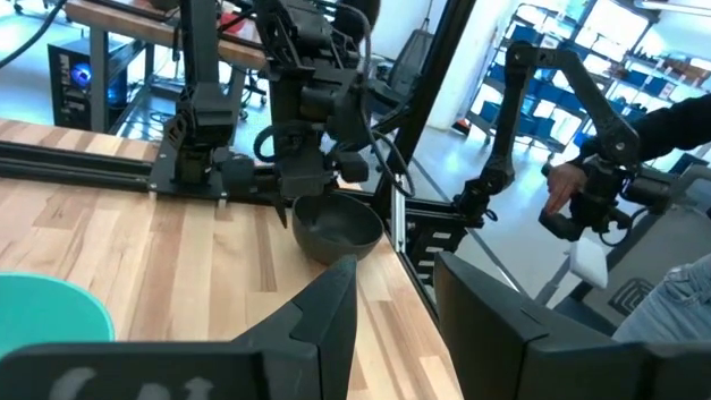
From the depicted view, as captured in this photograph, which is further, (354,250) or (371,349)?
(354,250)

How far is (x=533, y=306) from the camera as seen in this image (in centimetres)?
7.1

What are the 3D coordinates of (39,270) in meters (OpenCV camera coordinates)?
(-0.366, 0.081, 0.424)

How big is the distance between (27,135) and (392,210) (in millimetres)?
655

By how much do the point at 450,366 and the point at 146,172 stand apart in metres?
0.577

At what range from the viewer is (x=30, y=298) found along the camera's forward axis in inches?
8.96

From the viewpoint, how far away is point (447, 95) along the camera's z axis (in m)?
4.929

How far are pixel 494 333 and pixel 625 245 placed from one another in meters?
1.441

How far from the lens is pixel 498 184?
80.2 centimetres

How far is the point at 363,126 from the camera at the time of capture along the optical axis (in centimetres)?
41.3

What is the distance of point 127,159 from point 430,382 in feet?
1.980

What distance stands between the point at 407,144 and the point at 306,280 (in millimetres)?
319

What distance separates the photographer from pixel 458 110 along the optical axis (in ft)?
16.802

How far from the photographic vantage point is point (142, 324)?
40.5 centimetres

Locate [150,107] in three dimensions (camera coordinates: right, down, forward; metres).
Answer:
(-1.402, -0.635, 2.523)

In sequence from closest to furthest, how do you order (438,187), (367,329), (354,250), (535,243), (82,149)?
(367,329), (354,250), (82,149), (535,243), (438,187)

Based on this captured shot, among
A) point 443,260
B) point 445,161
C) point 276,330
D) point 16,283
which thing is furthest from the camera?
point 445,161

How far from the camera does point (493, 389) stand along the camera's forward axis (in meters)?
0.069

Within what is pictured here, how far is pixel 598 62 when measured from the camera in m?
4.890

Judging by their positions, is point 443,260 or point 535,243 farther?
point 535,243

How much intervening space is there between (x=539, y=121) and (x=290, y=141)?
550.3 cm

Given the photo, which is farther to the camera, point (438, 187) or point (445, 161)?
point (445, 161)

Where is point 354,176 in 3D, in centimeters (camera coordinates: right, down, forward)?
(-0.1, -3.1, 48.8)
